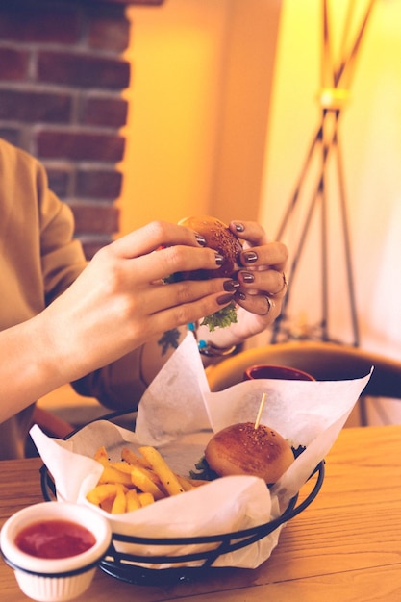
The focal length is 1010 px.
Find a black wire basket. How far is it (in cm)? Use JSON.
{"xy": [190, 559], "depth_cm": 71.8}
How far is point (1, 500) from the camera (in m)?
0.831
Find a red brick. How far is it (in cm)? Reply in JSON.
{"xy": [83, 70], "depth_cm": 148.1}
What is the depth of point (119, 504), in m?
0.726
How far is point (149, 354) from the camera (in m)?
1.131
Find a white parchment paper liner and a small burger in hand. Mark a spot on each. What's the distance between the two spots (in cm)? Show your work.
White parchment paper liner: at (184, 445), depth ≈ 89.6 cm
Small burger in hand: at (225, 270), depth ≈ 88.8 cm
Difference across the image ≈ 15.9 cm
Depth difference = 89.6 - 88.8 = 0.8 cm
Distance = sqrt(difference across the image^2 + depth difference^2) = sqrt(15.9^2 + 0.8^2) = 15.9 cm
